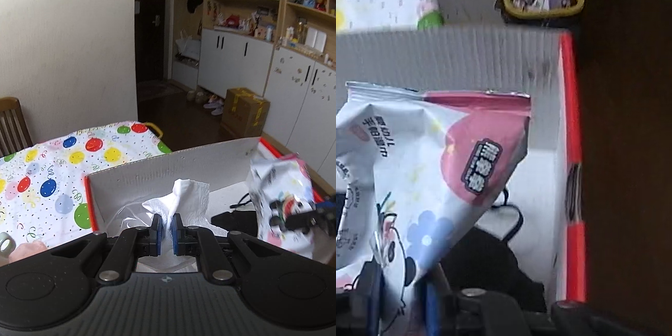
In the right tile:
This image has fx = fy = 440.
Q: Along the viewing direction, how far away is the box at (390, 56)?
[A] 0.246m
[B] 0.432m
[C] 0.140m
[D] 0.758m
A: [A]
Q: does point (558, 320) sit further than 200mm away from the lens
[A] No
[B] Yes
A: [A]
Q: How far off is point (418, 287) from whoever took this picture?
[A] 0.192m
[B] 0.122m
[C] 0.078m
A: [B]
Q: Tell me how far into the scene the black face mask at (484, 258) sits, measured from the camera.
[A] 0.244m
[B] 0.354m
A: [A]
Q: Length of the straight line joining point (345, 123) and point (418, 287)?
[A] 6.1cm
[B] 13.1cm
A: [A]
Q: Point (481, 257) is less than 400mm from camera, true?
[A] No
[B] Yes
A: [B]
